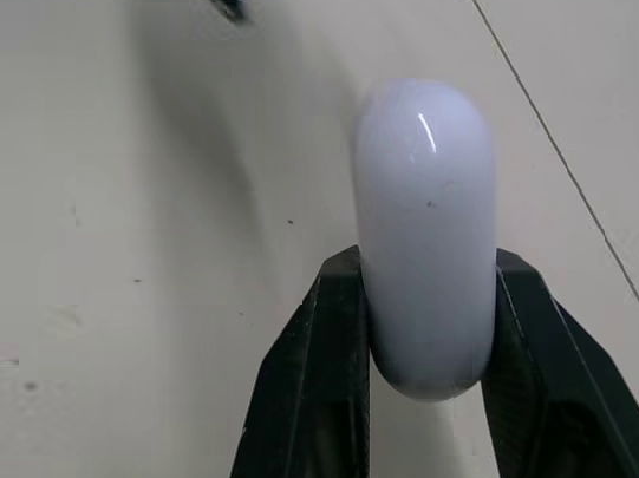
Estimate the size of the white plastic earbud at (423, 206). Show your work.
Real size ≈ 5.0 cm
Opposite edges: (422, 80), (427, 399)
Apparent size = √((427 − 422)² + (399 − 80)²) = 319 px
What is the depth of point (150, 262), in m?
0.155
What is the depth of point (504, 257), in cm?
8.0
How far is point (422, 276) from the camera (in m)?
0.066
